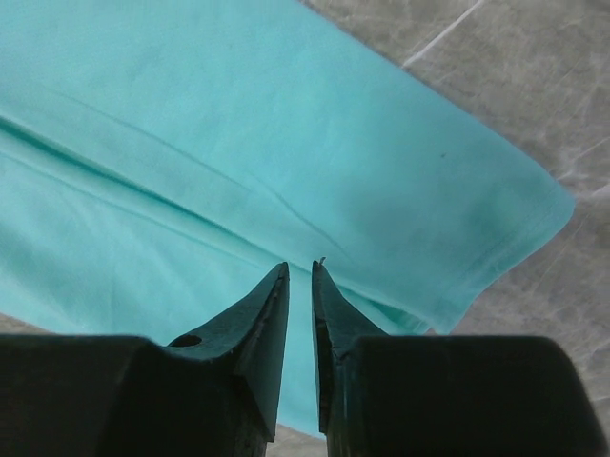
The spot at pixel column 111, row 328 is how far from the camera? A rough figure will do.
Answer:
0.23 metres
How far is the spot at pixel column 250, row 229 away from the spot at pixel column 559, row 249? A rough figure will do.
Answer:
0.18 metres
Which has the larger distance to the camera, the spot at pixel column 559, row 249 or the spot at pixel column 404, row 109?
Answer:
The spot at pixel column 559, row 249
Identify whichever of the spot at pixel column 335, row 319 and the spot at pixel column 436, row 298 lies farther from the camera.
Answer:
The spot at pixel column 436, row 298
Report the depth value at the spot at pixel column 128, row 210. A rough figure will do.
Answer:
0.20 metres
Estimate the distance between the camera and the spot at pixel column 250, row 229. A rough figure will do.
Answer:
0.20 metres
